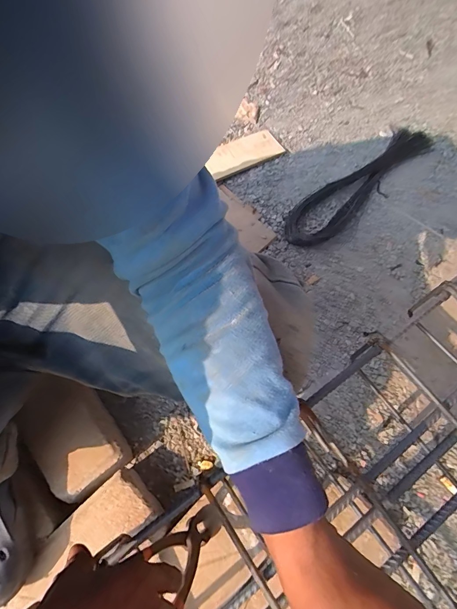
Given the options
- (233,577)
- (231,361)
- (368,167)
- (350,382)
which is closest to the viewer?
(231,361)

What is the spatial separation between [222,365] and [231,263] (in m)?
0.072

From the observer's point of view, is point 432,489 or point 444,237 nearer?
point 432,489

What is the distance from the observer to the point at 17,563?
16.47 inches

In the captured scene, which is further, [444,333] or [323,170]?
[323,170]

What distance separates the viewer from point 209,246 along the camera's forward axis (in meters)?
0.237

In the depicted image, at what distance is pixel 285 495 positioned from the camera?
212 millimetres

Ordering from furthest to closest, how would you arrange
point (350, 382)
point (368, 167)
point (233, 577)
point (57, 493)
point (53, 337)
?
1. point (368, 167)
2. point (350, 382)
3. point (57, 493)
4. point (233, 577)
5. point (53, 337)

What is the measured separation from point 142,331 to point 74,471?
303mm

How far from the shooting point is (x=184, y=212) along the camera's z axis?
223 millimetres

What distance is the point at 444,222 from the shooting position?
717 mm

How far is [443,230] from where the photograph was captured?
710 millimetres

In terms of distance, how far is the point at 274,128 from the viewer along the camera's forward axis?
0.821 meters

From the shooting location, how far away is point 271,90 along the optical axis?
879 mm

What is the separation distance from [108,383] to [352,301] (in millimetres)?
460

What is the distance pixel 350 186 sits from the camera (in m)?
0.728

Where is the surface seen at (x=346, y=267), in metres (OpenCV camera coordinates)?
(0.231, -0.073, 0.669)

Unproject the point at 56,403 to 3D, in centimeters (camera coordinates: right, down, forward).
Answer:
(-25.8, 14.8, 51.3)

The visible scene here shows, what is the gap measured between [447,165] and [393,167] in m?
0.135

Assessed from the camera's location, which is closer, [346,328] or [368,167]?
[346,328]

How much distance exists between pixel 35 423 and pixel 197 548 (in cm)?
29.0

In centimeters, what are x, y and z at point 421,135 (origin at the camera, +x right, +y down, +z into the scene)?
(43.7, -38.3, 77.3)

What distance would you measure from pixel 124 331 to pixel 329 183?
603 mm
